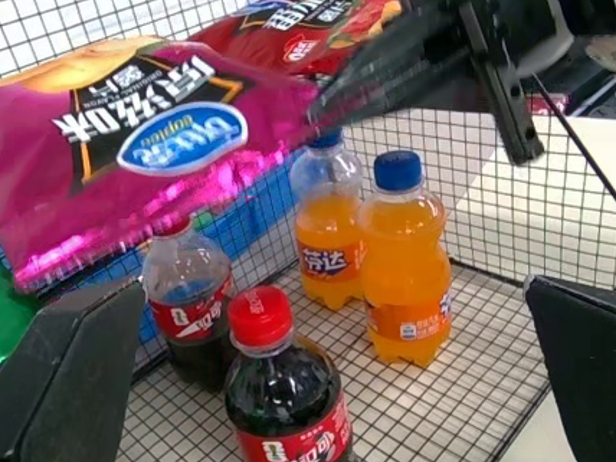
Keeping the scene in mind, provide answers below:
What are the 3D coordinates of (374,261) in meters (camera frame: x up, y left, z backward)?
(-0.019, -0.042, -0.361)

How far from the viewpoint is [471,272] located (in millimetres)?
479

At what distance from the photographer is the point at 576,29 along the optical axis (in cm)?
20.8

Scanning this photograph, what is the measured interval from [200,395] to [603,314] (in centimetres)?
37.5

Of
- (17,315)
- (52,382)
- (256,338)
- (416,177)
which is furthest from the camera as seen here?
(416,177)

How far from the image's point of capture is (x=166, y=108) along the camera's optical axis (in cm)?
21.2

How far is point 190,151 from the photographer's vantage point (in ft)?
0.63

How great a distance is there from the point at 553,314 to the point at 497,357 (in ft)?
1.07

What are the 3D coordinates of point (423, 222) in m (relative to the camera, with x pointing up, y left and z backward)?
(0.005, -0.071, -0.354)

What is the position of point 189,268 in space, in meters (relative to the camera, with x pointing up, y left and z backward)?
(-0.025, 0.077, -0.366)

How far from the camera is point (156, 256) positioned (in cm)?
36.5

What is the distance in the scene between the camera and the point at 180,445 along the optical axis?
0.38m

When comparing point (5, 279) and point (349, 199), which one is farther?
point (349, 199)

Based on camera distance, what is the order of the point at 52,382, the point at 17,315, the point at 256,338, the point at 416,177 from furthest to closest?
the point at 416,177, the point at 256,338, the point at 17,315, the point at 52,382

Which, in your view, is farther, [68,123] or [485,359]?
[485,359]

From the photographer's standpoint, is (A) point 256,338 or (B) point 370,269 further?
(B) point 370,269

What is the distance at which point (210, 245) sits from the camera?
1.257 ft

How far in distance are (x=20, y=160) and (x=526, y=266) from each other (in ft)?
1.29

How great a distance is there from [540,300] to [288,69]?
0.726 ft

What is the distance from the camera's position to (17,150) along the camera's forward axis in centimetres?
21.2

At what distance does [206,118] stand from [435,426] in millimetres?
259

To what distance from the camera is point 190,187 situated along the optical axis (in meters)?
0.18

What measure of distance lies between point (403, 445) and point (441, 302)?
0.10 metres
